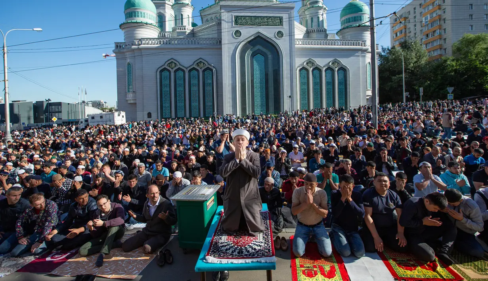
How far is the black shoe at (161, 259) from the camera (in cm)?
409.2
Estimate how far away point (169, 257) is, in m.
4.148
